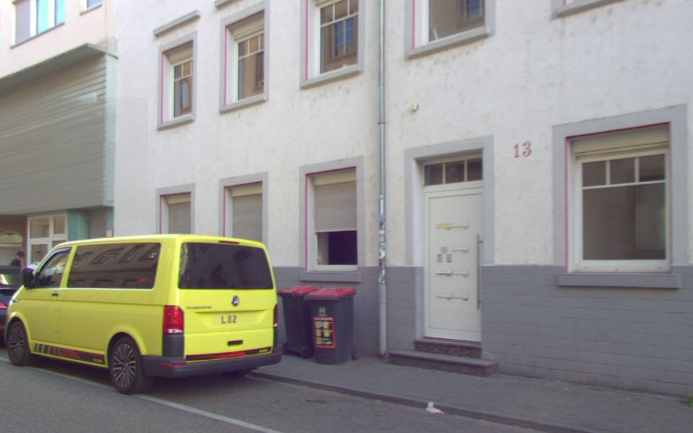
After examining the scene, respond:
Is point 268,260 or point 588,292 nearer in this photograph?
point 588,292

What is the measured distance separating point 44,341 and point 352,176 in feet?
16.9

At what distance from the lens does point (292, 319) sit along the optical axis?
8.80 meters

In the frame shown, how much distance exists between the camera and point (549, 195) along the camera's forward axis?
7109 millimetres

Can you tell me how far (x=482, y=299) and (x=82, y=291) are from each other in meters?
5.30

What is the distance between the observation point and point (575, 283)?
679cm

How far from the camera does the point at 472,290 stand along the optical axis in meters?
7.92

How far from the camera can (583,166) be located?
713 cm

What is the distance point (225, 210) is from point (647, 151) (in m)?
7.31

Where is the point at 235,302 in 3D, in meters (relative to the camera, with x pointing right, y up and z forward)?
(-1.34, -1.01, 6.86)

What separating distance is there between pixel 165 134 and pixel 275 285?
6.27m

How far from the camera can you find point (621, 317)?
21.2ft

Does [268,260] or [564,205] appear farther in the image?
[268,260]

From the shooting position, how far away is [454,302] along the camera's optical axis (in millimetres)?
8077

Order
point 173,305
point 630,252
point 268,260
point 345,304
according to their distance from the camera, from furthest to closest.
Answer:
point 345,304
point 268,260
point 630,252
point 173,305

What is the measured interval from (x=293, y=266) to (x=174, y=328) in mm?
3623

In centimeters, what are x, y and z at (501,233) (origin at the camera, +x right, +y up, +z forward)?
(198, -22, 746)

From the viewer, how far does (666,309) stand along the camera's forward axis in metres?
6.19

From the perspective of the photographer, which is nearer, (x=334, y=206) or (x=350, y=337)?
(x=350, y=337)

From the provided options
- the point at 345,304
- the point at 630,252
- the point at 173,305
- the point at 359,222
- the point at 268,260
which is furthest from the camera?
the point at 359,222

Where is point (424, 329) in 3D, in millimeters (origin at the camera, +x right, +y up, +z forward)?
(1133, -1598, 8299)

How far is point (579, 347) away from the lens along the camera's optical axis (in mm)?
6703

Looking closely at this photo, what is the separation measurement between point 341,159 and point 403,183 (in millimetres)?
1246
